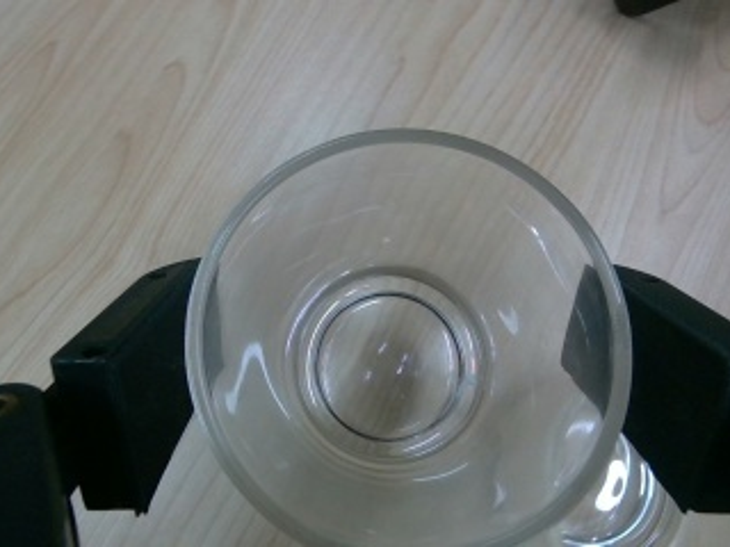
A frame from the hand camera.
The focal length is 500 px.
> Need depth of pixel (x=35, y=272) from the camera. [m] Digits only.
0.20
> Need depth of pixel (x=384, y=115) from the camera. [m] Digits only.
0.22
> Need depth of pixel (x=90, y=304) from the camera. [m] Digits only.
0.20
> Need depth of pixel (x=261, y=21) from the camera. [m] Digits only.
0.23
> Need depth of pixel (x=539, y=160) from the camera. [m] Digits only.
0.21
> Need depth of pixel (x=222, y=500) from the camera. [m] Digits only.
0.18
